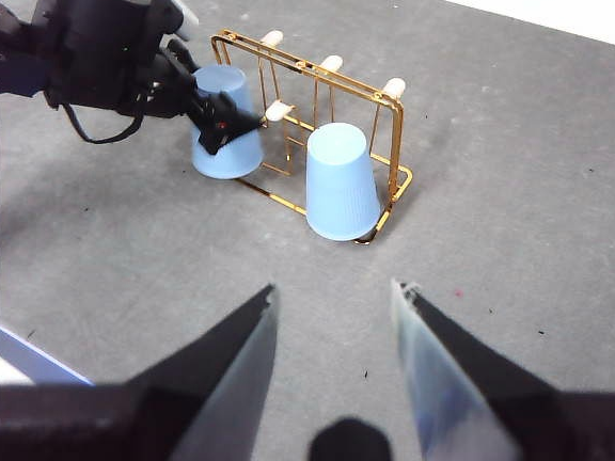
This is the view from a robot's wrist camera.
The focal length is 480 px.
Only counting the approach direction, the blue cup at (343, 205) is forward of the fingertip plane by 0.328 m.
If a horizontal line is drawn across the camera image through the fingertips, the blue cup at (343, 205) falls above it.
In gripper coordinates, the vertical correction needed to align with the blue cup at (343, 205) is 0.102 m down.
